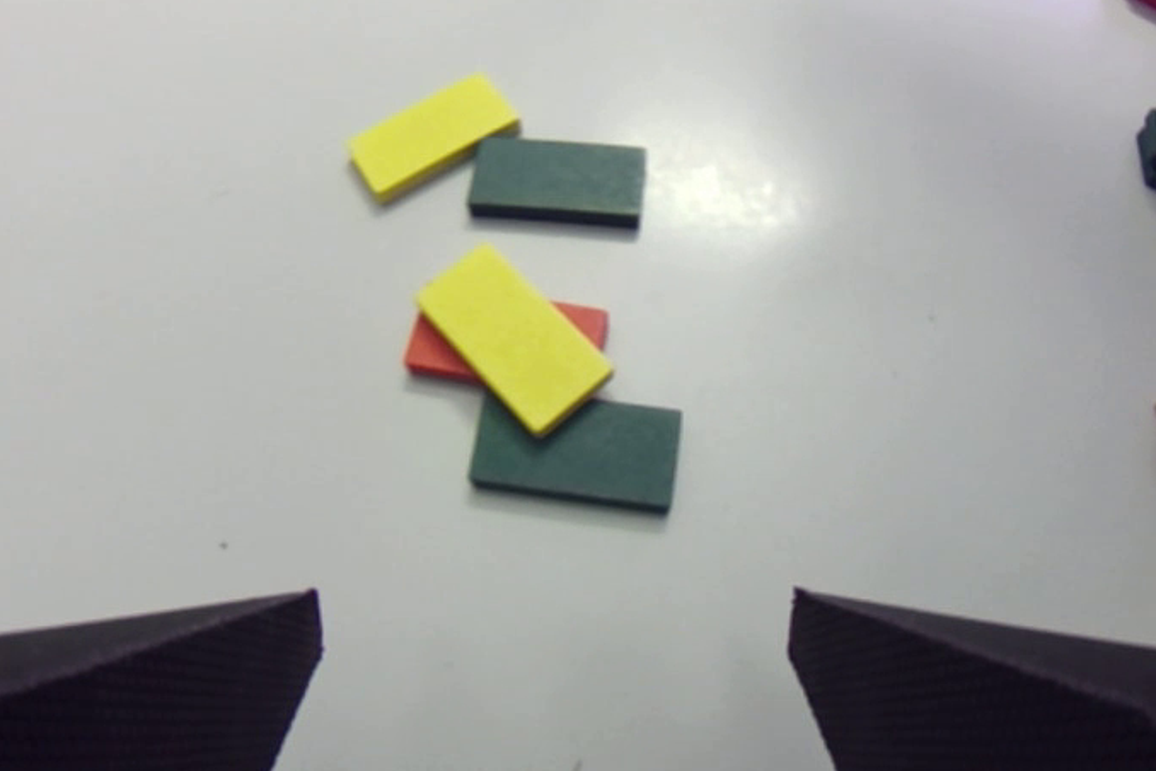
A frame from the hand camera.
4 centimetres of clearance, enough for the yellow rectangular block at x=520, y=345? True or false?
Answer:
true
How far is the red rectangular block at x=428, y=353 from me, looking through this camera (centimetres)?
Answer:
16.7 centimetres
